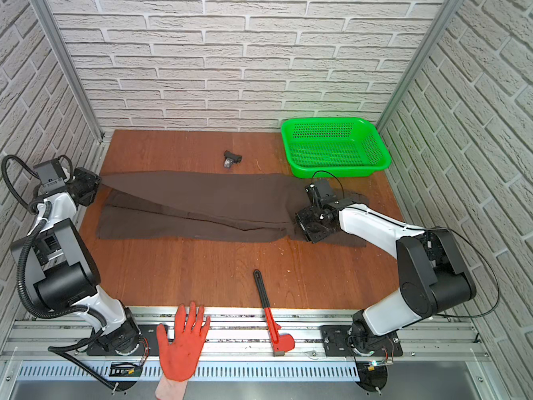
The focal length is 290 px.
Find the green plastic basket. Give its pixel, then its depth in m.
(347, 147), 1.219 m
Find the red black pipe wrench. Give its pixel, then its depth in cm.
(281, 343), 74.3 cm
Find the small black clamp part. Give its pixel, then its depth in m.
(229, 158), 1.137 m
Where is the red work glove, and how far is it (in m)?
(184, 353), 0.718 m
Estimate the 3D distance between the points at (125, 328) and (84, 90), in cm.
84.8
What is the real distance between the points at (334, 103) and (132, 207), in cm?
87.9
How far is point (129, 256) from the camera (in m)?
0.902
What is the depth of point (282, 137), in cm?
112.0
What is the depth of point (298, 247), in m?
0.928
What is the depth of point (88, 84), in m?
1.092
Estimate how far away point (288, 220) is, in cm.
95.1
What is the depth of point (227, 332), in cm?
78.3
